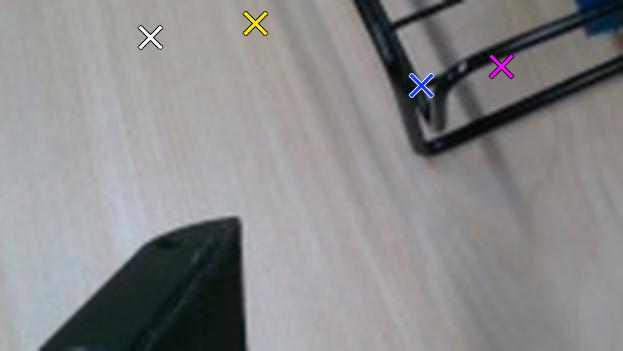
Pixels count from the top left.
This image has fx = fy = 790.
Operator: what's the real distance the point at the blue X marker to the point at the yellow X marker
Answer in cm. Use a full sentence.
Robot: The actual distance between the point at the blue X marker and the point at the yellow X marker is close to 7.8 centimeters.
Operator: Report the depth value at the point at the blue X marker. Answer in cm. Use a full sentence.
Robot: The z-distance from the camera to the point at the blue X marker is 17.6 centimeters.
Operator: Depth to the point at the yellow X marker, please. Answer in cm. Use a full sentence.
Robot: From the lens, the point at the yellow X marker is about 23.9 centimeters away.
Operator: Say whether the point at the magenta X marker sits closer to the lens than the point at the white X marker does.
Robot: yes
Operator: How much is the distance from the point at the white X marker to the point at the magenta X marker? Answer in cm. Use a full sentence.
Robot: The straight-line distance between the point at the white X marker and the point at the magenta X marker is 10.6 centimeters.
